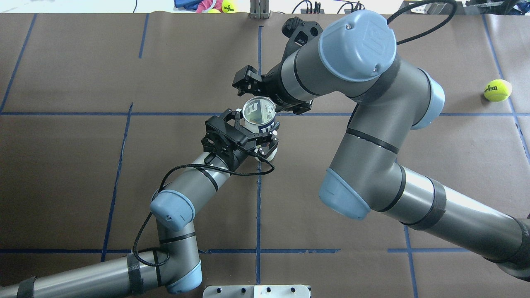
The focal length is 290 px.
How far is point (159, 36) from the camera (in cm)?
99.0
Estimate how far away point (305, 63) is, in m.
0.37
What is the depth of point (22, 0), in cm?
118.3
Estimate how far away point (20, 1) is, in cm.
117.9
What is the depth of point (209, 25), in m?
1.02
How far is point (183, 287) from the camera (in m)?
0.58
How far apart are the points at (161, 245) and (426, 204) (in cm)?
49.8
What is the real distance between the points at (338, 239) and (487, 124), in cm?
59.7
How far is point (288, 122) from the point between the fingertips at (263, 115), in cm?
20.7
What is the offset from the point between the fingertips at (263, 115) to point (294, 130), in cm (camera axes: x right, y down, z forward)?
9.3, 2.5, 18.4
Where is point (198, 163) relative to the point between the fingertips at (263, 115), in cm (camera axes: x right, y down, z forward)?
-12.3, 10.9, -13.7
